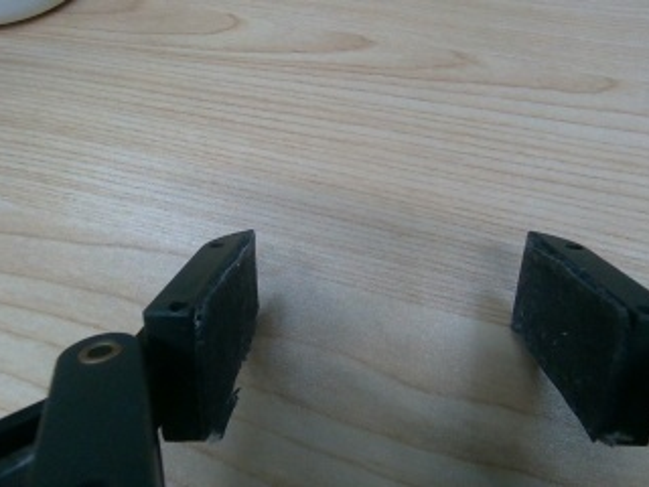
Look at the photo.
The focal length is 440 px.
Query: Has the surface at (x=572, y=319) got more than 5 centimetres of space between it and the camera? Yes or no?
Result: yes
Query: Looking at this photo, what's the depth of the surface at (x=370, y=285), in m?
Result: about 0.110 metres
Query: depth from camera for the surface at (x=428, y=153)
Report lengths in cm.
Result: about 13.0 centimetres
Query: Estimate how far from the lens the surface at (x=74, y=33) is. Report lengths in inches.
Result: about 6.4 inches
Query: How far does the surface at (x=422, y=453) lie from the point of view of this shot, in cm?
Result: about 9.1 centimetres
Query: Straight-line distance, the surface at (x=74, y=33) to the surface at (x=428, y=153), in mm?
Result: about 136 millimetres
